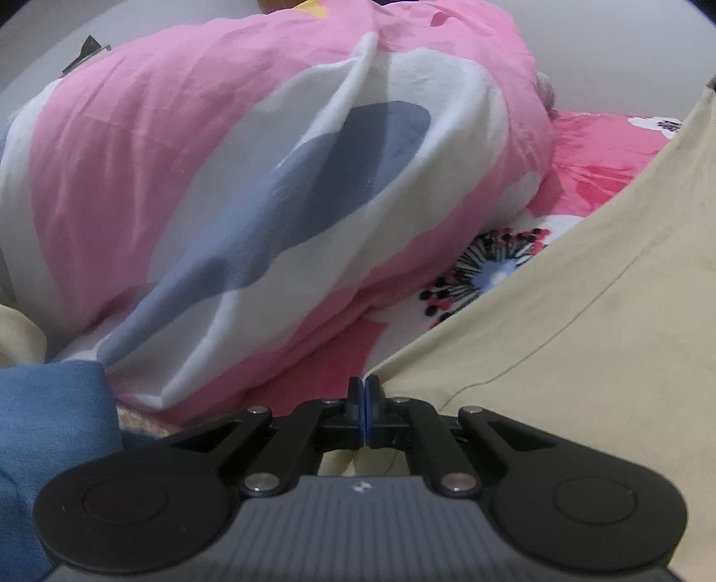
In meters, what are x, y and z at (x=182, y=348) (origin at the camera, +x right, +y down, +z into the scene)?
(-0.090, 0.023, 0.147)

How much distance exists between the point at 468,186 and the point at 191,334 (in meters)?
0.180

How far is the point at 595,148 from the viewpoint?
34.6 cm

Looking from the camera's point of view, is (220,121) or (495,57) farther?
(495,57)

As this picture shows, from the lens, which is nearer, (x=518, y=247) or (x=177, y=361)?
(x=177, y=361)

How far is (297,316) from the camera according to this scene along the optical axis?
0.164 m

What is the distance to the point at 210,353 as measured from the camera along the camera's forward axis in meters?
0.145

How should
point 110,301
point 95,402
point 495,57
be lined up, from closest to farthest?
point 95,402
point 110,301
point 495,57

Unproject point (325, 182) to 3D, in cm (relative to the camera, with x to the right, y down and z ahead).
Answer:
(-1.8, -5.6, 14.7)

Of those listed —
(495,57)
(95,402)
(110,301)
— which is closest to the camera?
(95,402)

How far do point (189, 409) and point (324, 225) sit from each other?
13.1 centimetres

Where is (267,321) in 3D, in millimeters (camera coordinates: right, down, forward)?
(-46, 9, 154)

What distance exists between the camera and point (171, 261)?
6.05 inches

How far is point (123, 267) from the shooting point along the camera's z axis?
15.3 centimetres

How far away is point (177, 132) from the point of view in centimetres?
12.9

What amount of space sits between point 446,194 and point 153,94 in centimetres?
17.5

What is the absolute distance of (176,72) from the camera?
0.123 metres

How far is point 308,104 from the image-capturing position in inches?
5.48

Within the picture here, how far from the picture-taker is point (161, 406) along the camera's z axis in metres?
0.158

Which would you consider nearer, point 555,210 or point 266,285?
point 266,285

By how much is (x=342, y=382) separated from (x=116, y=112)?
0.211 meters

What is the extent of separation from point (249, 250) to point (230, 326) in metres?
0.036
